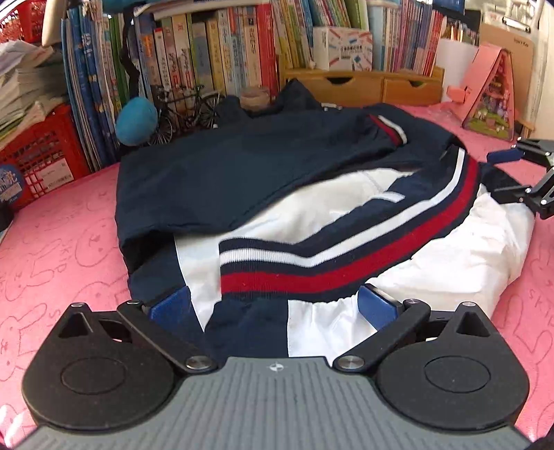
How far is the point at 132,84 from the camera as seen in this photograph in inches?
12.29

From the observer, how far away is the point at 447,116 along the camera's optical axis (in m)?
0.500

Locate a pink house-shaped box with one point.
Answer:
(492,93)

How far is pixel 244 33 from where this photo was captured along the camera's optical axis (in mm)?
365

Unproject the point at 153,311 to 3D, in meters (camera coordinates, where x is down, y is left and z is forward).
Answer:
(0.035, 0.049, 0.092)

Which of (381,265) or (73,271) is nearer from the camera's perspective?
(381,265)

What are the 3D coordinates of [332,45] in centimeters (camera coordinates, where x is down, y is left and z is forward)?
(-34.0, -10.8, 39.9)

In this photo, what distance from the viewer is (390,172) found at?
27.3cm

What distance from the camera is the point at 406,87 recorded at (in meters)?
0.504

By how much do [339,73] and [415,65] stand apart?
289mm

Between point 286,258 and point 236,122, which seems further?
point 236,122

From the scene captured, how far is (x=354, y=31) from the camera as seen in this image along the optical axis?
15.41 inches

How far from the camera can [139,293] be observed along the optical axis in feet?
0.567

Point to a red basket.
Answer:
(45, 152)

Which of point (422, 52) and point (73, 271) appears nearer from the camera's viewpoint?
point (73, 271)

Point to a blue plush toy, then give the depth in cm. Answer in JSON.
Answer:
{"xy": [137, 119], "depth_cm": 32.2}

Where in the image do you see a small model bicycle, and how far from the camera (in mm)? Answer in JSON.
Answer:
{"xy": [187, 111], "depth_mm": 401}

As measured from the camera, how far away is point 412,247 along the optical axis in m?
0.180

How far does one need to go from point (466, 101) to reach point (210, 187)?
62.1 cm

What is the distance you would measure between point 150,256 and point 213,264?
0.178 feet

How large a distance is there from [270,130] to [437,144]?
0.245 meters

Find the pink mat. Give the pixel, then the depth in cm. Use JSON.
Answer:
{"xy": [62, 242], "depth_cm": 22.9}
